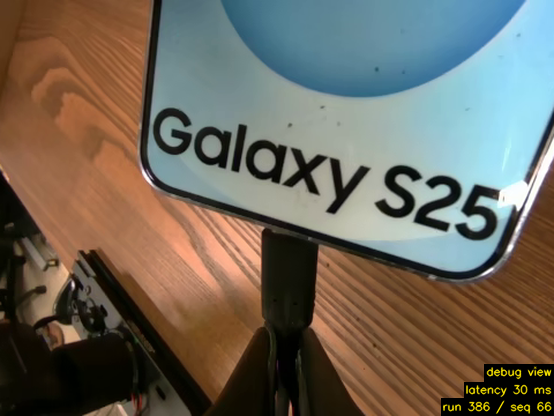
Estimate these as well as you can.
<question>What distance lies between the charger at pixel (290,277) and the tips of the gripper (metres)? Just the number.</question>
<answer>0.022</answer>
